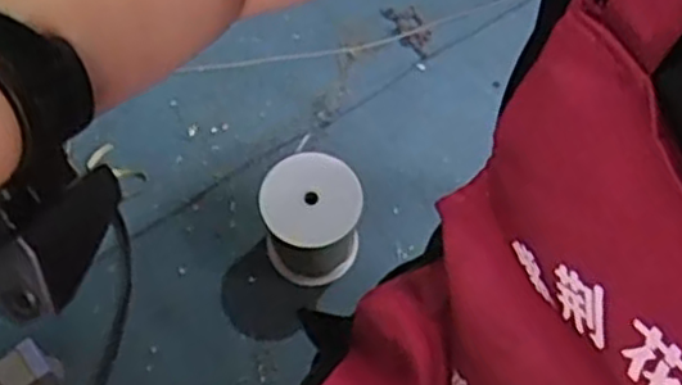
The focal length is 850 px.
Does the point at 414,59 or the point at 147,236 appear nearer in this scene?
the point at 147,236

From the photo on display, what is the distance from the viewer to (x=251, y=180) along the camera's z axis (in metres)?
1.23

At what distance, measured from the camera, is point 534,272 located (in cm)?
34.2

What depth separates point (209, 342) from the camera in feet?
3.71

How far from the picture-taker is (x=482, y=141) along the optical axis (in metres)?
1.21

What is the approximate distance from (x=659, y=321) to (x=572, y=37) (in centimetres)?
9.8

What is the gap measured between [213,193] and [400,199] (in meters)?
0.27

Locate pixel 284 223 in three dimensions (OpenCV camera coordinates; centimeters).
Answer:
(-6.8, 3.8, 103.0)

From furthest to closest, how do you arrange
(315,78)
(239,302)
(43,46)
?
(315,78) > (239,302) > (43,46)

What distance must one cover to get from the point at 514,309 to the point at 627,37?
15.2cm

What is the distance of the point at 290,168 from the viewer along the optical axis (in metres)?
1.06

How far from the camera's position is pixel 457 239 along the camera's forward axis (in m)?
0.39

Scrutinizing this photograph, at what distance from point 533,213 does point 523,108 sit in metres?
0.04

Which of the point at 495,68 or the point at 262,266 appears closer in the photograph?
the point at 262,266

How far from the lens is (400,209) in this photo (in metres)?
1.18

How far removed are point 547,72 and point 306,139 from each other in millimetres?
976

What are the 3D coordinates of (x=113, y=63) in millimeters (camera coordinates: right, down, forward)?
(-84, -48, 315)

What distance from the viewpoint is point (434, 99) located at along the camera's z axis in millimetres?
1271

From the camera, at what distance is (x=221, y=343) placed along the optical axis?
1130mm

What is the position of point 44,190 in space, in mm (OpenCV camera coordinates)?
(-101, -1, 289)

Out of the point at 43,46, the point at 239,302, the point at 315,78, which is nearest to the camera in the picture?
the point at 43,46

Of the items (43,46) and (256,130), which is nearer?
(43,46)

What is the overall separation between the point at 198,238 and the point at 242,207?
76 millimetres
